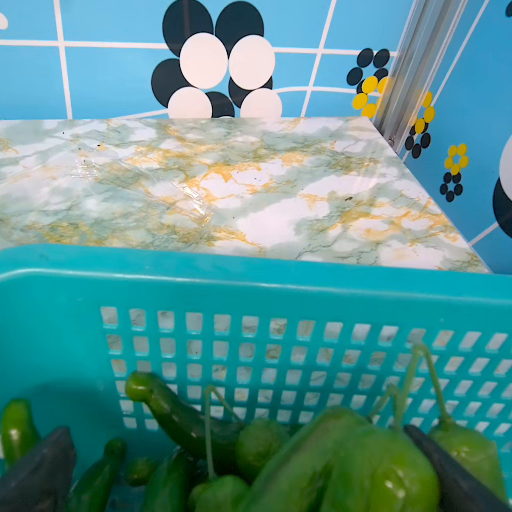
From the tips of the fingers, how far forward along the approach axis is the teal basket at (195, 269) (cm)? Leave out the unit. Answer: 3.5
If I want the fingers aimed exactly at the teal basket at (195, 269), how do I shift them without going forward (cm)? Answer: 1.0 to the left; 3.5 up
